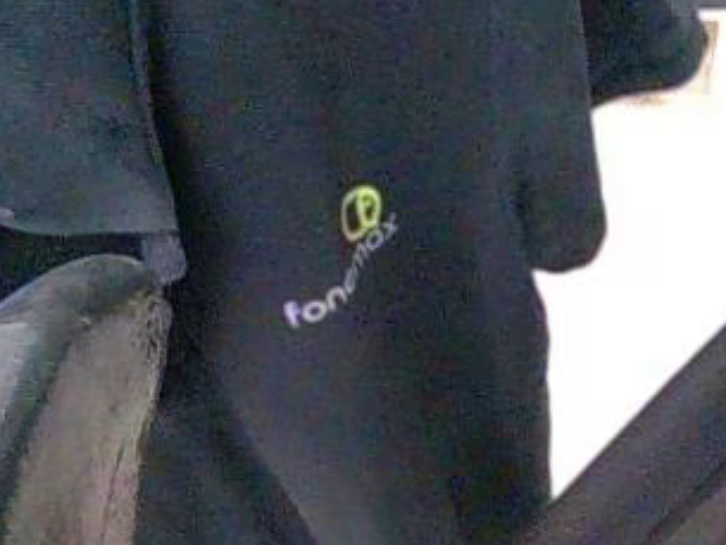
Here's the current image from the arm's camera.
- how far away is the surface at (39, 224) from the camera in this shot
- 24.4 cm
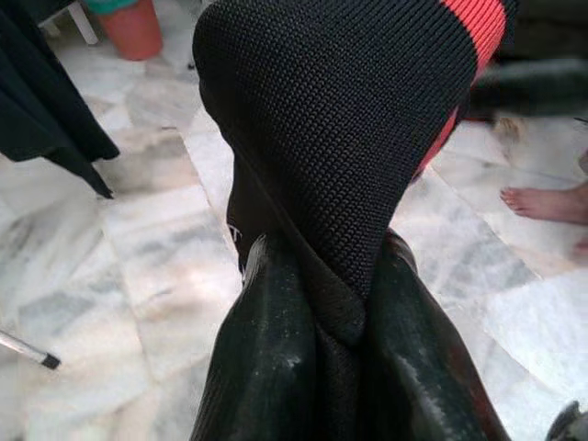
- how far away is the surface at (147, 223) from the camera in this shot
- 102.2 cm
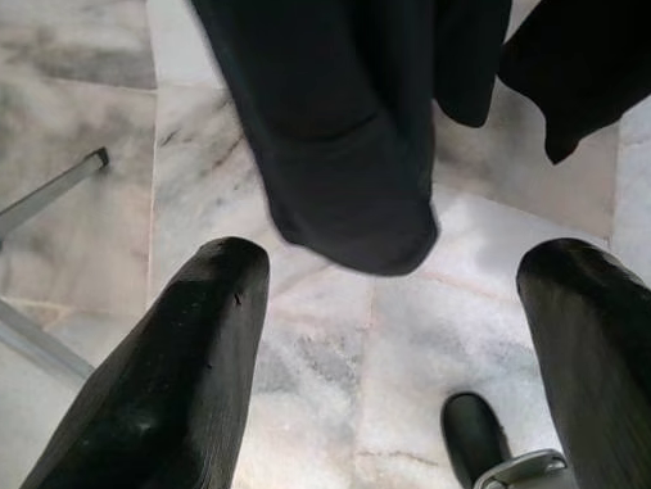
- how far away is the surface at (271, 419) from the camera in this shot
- 64.7 cm
